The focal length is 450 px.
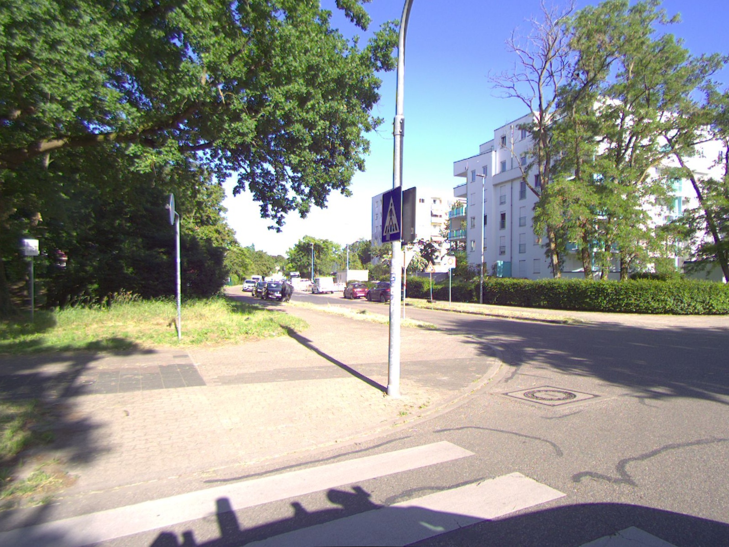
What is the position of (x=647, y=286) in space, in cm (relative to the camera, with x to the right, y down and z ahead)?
(1349, 62, 2124)

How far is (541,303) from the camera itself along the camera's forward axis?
26.6m

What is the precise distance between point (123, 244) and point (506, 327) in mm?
20296

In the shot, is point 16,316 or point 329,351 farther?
point 16,316

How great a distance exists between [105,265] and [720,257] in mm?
39012

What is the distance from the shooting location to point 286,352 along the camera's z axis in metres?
9.39

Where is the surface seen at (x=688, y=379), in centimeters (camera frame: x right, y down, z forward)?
(530, 167, 728)

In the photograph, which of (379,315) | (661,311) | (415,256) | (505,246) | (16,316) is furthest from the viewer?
(415,256)

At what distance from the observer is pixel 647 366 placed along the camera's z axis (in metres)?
8.41

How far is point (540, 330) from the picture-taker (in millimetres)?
14253

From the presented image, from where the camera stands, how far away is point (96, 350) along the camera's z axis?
29.3 feet

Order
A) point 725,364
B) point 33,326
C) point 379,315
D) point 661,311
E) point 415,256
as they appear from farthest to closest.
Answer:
point 415,256
point 661,311
point 379,315
point 33,326
point 725,364

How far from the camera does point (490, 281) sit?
30018 millimetres

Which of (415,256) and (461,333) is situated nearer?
(461,333)

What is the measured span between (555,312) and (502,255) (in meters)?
30.9

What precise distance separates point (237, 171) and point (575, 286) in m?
18.3

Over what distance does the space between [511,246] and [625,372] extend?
43.1 m

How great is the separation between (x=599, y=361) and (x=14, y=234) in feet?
54.0

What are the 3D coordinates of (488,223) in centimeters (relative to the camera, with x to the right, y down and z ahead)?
(1446, -564, 5217)

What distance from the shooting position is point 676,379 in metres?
7.22

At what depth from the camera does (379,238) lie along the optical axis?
272 inches

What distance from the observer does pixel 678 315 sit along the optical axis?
19.5 m

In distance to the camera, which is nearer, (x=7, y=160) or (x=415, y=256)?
(x=7, y=160)
